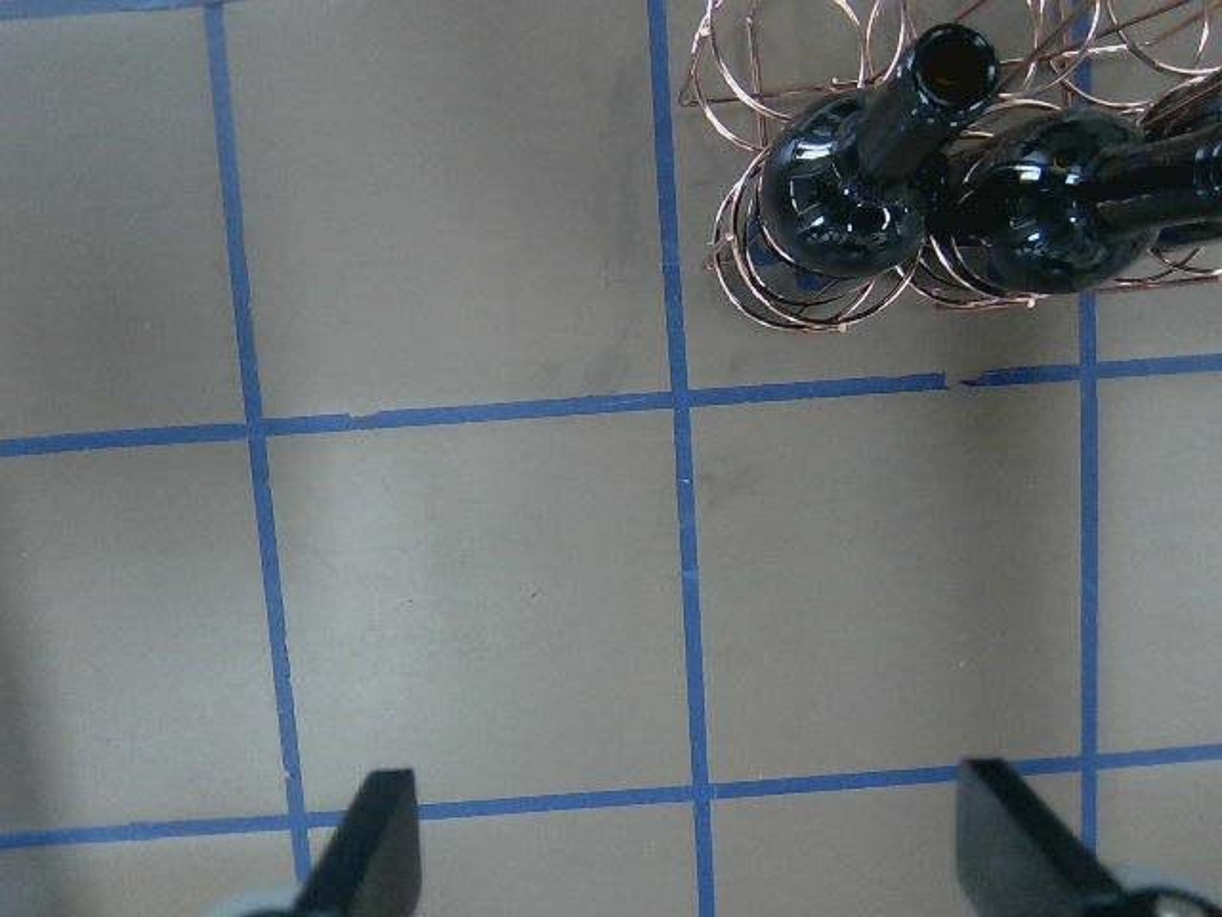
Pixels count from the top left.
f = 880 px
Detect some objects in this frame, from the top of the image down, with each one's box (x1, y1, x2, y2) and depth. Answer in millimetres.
dark glass bottle: [756, 25, 999, 277]; 320 mm
dark glass bottle: [943, 107, 1222, 294]; 326 mm

